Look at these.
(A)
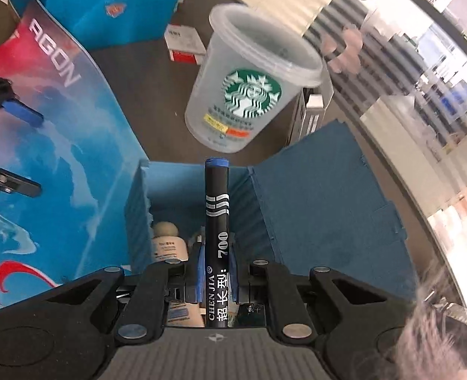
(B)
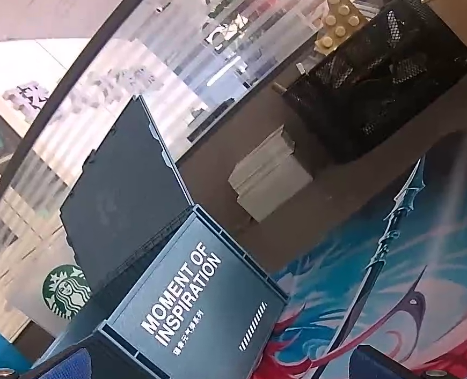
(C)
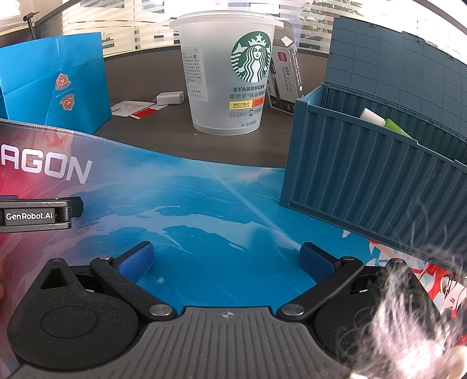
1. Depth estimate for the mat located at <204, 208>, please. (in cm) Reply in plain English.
Roughly 19.9 cm from the viewpoint.
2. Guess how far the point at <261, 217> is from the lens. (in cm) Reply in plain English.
The camera is 19.1 cm from the point at <261, 217>.
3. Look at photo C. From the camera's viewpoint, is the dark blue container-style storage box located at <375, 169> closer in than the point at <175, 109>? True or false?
True
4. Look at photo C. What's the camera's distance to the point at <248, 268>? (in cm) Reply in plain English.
Approximately 15.1 cm.
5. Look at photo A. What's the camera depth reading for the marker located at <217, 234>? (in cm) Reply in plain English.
Close to 10.7 cm.
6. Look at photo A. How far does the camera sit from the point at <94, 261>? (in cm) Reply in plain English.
Its depth is about 25.4 cm.
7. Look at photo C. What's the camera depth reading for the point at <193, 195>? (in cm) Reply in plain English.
That's 21.3 cm.
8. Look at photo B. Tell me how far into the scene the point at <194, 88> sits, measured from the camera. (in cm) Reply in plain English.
Looks like 56.1 cm.
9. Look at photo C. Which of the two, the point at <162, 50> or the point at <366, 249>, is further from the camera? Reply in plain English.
The point at <162, 50> is farther.
